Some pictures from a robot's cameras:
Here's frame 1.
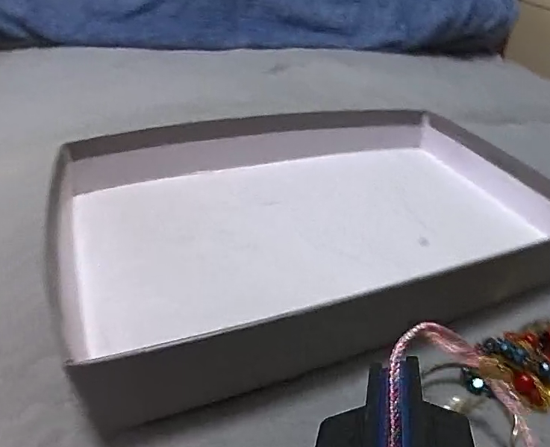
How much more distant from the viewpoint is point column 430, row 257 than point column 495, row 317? About 41 millimeters.
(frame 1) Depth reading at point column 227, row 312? Somewhere near 200 millimeters.
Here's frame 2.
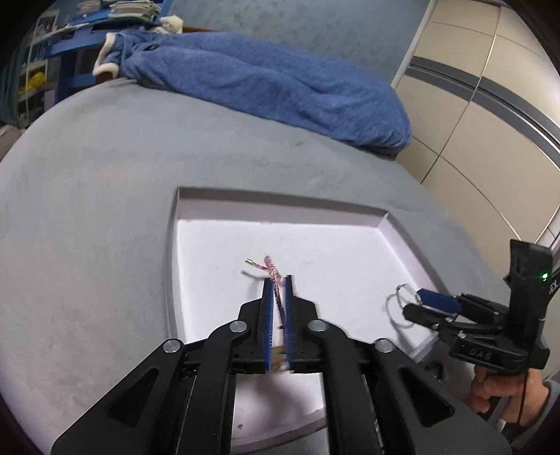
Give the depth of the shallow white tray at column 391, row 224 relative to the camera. 296 millimeters, roughly.
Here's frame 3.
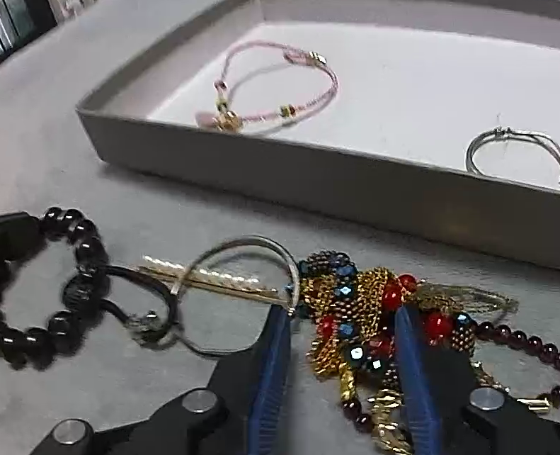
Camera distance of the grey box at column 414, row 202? 140 millimeters from the camera.
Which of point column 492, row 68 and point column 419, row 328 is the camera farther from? Point column 492, row 68, by depth.
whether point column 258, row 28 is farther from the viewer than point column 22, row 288 Yes.
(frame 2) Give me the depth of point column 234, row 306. Estimated at 149 millimeters.
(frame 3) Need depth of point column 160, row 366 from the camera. Roughly 142 millimeters from the viewpoint.
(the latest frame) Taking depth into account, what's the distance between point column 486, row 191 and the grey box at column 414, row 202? Just about 26 millimeters.
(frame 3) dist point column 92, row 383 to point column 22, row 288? About 74 millimeters, straight-line.
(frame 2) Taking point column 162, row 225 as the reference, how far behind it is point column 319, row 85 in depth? Around 582 millimeters, I think.
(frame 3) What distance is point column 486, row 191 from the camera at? I'd say 121 millimeters.
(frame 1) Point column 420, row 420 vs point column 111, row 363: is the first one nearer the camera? Yes.
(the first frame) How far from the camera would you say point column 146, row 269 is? It's 224 millimeters away.
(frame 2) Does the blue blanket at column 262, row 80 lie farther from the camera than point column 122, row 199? Yes.
